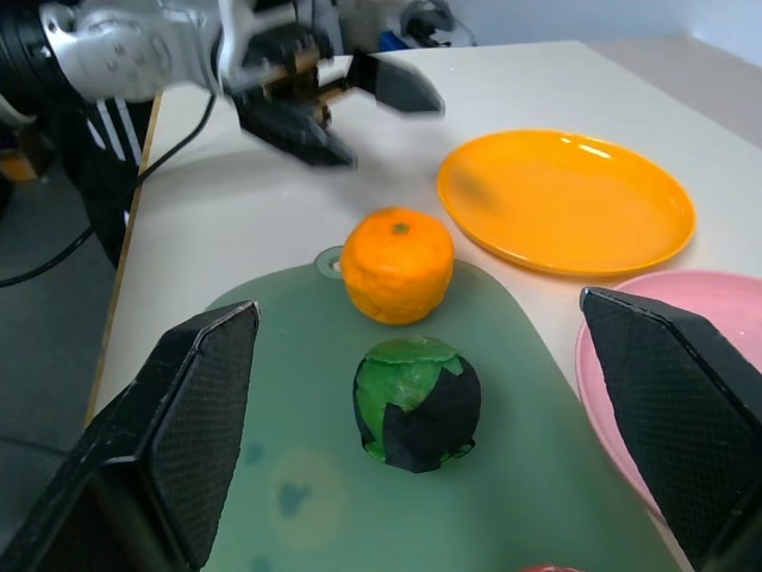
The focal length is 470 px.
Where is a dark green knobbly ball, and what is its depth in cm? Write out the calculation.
Position in the image: (417, 390)
Edges: (417, 336), (417, 472)
Apparent size = 472 - 336 = 136 px
Physical size ~ 6.1 cm
Depth = focal length * physical size / apparent size = 470 * 6.1 / 136 = 21.1 cm
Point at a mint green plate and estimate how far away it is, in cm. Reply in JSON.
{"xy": [536, 497], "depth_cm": 22.2}
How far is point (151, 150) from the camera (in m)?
0.46
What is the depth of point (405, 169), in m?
0.44
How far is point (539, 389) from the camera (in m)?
0.27
